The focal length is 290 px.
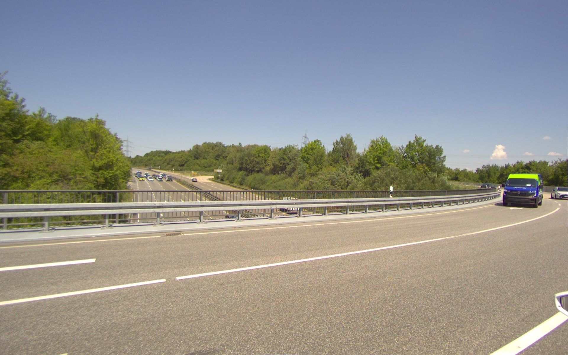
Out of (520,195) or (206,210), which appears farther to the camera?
(520,195)

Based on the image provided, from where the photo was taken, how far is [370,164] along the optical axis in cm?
6484

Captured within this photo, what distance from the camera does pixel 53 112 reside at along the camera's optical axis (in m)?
45.3

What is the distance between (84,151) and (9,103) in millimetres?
7669

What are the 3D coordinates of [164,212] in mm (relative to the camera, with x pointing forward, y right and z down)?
(9392, -3940, 1028)

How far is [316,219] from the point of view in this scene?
11.1m

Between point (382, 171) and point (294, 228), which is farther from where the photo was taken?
point (382, 171)

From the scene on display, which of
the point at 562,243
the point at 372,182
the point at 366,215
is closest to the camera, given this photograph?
the point at 562,243

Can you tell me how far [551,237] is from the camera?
8341mm

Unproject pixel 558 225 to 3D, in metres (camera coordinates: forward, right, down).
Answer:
(10.77, 10.06, 1.64)

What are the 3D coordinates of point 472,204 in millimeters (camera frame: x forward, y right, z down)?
(19928, 12723, 1645)

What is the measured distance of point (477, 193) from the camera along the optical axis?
79.8 ft

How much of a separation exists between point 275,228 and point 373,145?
64.4 metres

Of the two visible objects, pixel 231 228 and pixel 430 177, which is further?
pixel 430 177

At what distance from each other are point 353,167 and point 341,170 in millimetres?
2671

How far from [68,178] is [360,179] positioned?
5078cm

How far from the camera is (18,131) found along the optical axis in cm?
2558

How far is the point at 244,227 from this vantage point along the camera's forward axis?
8.82 meters

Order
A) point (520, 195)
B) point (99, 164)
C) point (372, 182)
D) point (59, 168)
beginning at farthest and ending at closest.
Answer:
point (372, 182) → point (99, 164) → point (59, 168) → point (520, 195)

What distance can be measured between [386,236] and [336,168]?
66.5 m

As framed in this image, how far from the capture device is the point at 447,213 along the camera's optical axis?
1433 centimetres

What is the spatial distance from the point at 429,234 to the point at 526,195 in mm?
18853

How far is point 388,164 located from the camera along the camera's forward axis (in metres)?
58.8
